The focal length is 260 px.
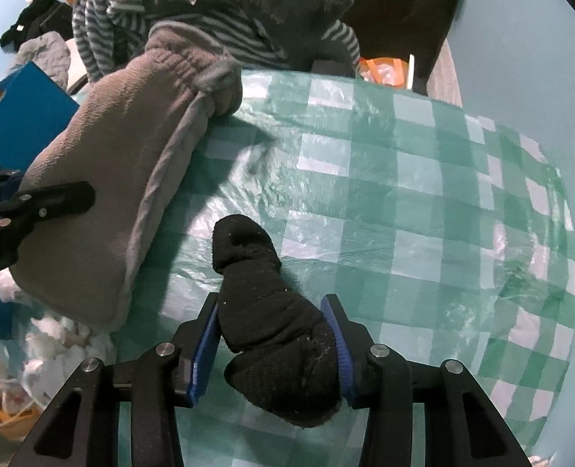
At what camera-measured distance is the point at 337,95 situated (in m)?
0.186

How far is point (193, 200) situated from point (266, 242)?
0.083 meters

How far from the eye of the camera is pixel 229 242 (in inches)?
4.24

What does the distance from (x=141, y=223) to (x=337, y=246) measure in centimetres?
12.3

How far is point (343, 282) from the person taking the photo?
0.152 metres

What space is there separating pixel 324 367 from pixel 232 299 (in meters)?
0.043

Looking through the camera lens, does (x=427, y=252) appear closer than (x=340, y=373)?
No

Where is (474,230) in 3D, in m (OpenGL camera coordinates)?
(0.133, 0.002, -0.150)

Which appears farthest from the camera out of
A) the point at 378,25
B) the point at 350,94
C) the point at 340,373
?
the point at 378,25

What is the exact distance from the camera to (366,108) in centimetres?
18.1

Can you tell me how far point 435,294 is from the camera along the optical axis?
14.4cm

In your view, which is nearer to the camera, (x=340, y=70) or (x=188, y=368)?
(x=188, y=368)

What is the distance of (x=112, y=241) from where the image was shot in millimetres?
135

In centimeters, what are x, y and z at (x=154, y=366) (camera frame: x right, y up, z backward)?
(-3.9, -4.0, -6.3)

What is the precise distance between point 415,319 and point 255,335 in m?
0.106

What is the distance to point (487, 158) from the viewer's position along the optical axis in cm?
16.2

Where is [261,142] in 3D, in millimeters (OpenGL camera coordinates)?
(-18, 66, -181)

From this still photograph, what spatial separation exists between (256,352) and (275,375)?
0.036 feet

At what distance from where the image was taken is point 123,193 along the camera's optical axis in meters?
0.137

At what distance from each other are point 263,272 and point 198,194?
0.100m

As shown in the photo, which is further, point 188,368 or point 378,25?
point 378,25

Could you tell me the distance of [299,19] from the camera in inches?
9.99

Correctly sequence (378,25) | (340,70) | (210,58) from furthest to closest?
1. (378,25)
2. (340,70)
3. (210,58)
